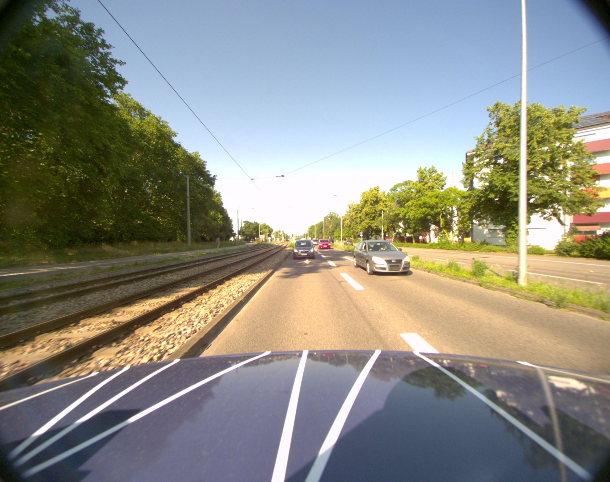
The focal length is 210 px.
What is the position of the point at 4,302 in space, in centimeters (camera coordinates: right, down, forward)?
(-808, 157, 574)

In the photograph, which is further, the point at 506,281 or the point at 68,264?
the point at 68,264

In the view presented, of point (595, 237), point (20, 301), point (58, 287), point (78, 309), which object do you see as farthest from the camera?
point (595, 237)

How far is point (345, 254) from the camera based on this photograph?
20.2m

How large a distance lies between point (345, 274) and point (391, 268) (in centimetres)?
241

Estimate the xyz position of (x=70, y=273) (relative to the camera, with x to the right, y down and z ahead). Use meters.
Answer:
(-10.14, 1.29, 9.23)

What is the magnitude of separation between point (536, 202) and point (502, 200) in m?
2.70

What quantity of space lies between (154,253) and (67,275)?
12.4 m

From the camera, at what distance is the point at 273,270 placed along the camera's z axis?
10932mm

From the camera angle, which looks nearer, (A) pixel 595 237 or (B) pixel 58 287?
(B) pixel 58 287

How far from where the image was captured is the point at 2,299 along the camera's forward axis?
19.3ft

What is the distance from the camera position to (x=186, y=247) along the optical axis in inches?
1025

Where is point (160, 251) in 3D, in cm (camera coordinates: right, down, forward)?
(-1377, 81, 2029)

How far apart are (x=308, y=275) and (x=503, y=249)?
69.3 feet

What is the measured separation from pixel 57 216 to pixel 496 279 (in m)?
26.3

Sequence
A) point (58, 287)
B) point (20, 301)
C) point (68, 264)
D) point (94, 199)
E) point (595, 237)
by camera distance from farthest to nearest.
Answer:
point (94, 199), point (595, 237), point (68, 264), point (58, 287), point (20, 301)

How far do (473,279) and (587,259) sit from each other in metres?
12.8

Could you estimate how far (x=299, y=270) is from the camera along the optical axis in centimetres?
1142

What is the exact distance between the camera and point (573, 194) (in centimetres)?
1644

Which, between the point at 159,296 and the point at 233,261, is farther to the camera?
the point at 233,261

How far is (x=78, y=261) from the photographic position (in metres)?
12.9

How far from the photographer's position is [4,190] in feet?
33.2

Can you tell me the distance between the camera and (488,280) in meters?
6.61
